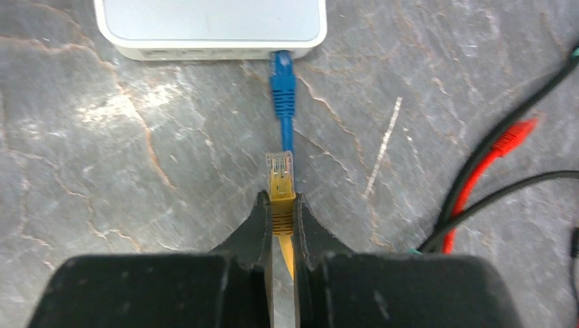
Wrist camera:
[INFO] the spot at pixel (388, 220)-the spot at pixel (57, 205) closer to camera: The spot at pixel (57, 205)
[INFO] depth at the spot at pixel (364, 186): 18.9 centimeters
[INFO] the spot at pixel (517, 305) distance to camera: 23.8 centimeters
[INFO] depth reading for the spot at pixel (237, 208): 16.7 centimeters
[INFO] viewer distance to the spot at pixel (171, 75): 15.2 centimeters
